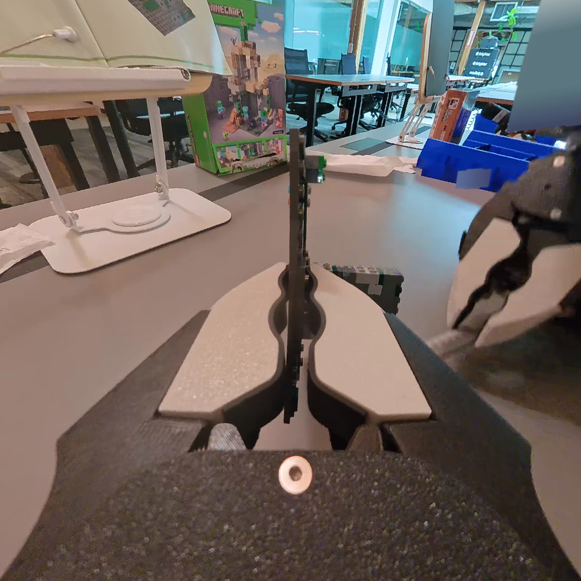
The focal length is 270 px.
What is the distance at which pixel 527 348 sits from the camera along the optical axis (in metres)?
0.244

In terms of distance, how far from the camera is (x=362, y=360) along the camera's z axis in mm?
77

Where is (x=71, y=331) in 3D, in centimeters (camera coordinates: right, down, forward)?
(-18.9, 3.5, 24.6)

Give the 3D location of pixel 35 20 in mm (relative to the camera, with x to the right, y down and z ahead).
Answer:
(-219, -234, 242)

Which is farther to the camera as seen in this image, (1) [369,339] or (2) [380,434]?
(1) [369,339]

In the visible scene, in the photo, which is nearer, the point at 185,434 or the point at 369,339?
the point at 185,434

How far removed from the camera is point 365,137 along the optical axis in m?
1.136

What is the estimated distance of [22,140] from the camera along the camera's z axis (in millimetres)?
1194

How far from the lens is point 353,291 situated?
0.106m

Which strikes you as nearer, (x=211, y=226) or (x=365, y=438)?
(x=365, y=438)

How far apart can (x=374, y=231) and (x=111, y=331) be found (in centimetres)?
35.1

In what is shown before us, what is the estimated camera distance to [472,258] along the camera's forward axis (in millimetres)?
212

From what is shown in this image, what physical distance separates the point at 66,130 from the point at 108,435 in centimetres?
179.7

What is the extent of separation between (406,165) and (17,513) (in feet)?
2.884

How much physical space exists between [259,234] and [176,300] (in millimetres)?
157

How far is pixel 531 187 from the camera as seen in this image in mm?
194

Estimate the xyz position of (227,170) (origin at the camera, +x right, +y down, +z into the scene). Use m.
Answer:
(-0.127, -0.245, 0.559)

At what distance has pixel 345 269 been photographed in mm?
193

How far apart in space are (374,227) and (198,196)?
0.981 feet

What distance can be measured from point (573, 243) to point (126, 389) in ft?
0.842

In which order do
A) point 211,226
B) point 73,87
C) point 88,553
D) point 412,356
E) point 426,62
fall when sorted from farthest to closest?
point 426,62
point 211,226
point 73,87
point 412,356
point 88,553

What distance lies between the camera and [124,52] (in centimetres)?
29.1

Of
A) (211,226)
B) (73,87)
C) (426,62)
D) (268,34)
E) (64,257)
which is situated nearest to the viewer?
(73,87)
